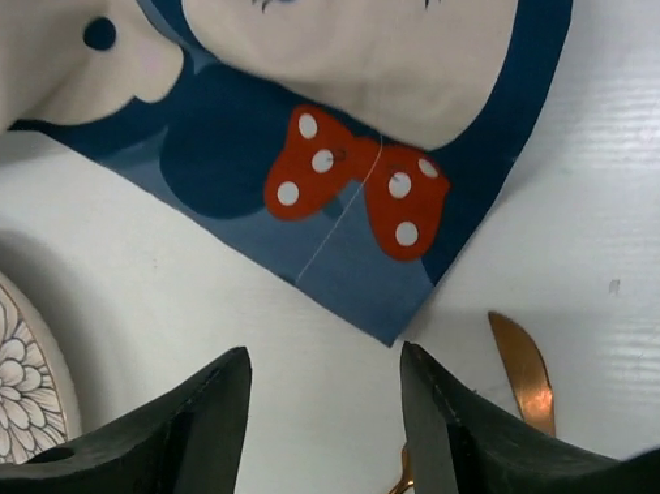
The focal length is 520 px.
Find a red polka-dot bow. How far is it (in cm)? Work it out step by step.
Position in the image: (321, 157)
Endpoints: (279, 156), (441, 213)
Size in pixels = √((441 − 279)² + (213 − 156)²) = 172 px
Real size ≈ 7.4 cm
Distance = focal length × real size / size in pixels = 520 × 7.4 / 172 = 22.4 cm
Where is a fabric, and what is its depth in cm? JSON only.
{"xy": [335, 120], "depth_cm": 20.8}
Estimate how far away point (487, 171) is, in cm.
18.9
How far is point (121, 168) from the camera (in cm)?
25.7
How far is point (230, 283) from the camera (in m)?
0.248
